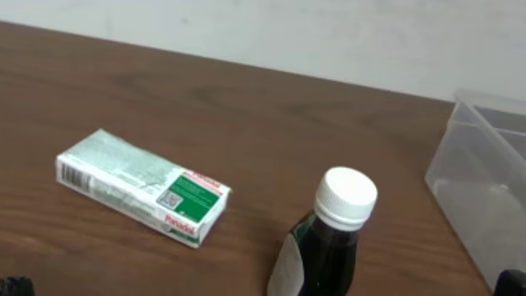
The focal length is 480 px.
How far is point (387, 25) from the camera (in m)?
0.618
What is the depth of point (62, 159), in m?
0.347
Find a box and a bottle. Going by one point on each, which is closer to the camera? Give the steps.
Box: pixel (159, 193), depth ≈ 33.6 cm
Bottle: pixel (313, 270), depth ≈ 26.1 cm
Comparison: 26.1 < 33.6
Closer to the camera: bottle
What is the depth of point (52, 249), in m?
0.308
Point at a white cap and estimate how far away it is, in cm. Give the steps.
Location: (346, 196)
Edges: (333, 227), (356, 171)
Size in the image = √((356 - 333)² + (227 - 171)²) = 61 px
Physical size ≈ 3.2 cm
Depth = focal length · physical size / size in the image = 480 · 3.2 / 61 = 25.2 cm
